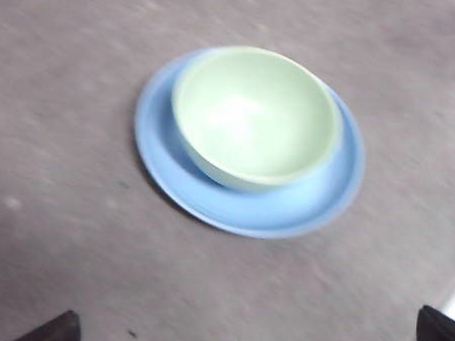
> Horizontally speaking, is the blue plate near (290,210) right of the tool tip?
Yep
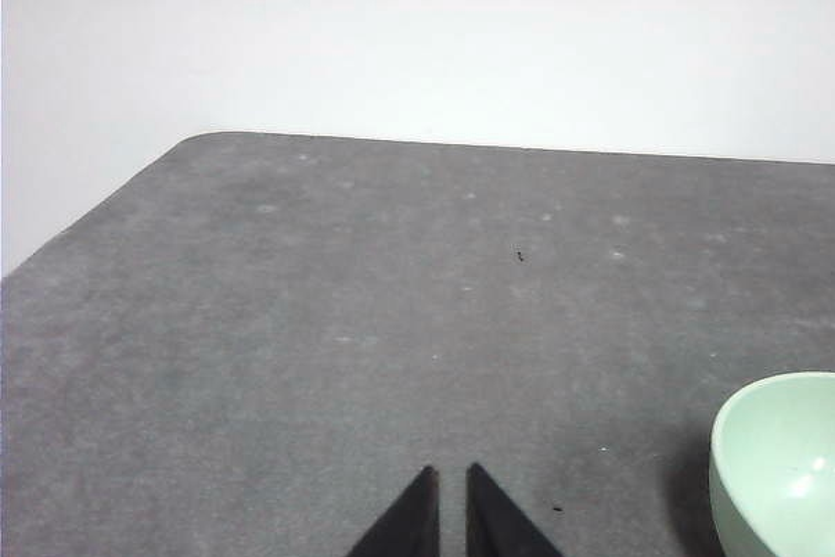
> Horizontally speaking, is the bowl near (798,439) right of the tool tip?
Yep
